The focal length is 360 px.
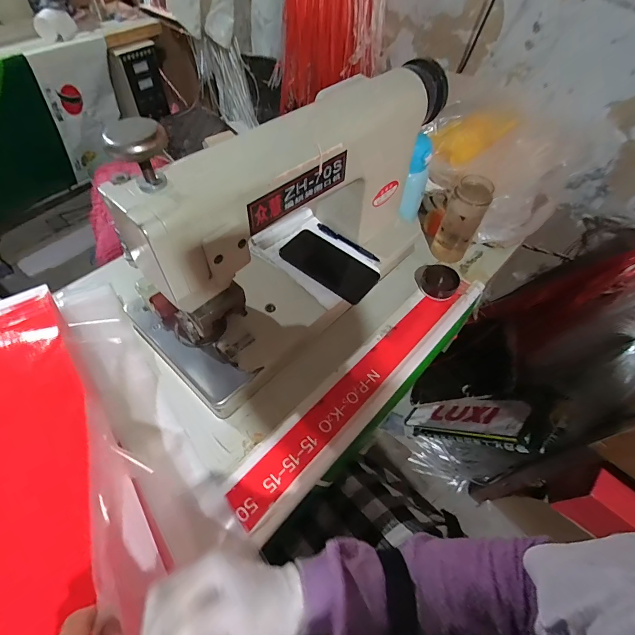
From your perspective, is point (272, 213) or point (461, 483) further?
point (461, 483)

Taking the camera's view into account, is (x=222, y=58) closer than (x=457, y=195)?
No

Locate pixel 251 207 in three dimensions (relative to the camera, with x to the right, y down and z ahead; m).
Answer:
(-0.071, -0.119, 0.394)

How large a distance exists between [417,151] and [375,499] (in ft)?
1.877

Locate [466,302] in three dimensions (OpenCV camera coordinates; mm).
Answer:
(261, -26, 638)

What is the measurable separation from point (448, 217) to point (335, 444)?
0.430 metres

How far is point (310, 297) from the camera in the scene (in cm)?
57.0

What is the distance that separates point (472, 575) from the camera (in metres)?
0.298

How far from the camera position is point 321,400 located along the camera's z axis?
20.64 inches

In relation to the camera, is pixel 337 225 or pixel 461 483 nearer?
pixel 337 225

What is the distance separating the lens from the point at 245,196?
0.380 m

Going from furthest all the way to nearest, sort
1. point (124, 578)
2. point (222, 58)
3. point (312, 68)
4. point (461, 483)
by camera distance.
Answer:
point (222, 58)
point (461, 483)
point (312, 68)
point (124, 578)

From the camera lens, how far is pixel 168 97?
1757 millimetres

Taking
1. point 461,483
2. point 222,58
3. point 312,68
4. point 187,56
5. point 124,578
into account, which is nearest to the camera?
point 124,578

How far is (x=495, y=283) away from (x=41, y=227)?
1.769 m

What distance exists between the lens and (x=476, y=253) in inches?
27.86

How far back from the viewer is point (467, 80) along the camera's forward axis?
884 mm

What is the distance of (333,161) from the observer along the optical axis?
446 mm

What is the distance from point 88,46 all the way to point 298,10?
785mm

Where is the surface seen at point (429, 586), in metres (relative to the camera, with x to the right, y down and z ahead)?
(0.093, 0.223, 0.303)

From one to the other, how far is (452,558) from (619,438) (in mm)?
451

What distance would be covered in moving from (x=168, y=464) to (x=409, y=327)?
411 millimetres

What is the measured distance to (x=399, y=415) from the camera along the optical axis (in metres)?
1.218
